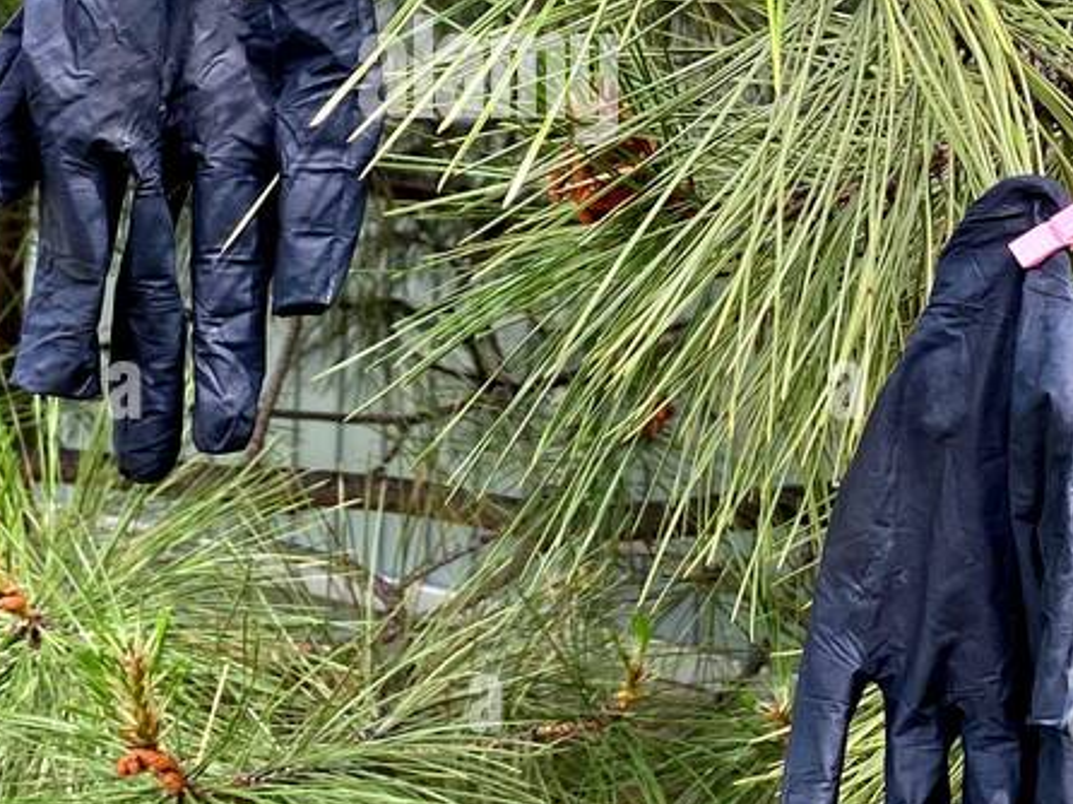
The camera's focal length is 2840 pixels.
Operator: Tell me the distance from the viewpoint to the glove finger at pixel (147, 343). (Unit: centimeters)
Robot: ~70.8 centimeters
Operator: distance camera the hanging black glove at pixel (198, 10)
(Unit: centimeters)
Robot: ~69.6 centimeters
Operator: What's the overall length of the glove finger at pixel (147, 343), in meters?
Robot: ~0.075 meters
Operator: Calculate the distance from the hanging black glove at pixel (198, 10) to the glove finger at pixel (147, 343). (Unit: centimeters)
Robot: ~8.4 centimeters
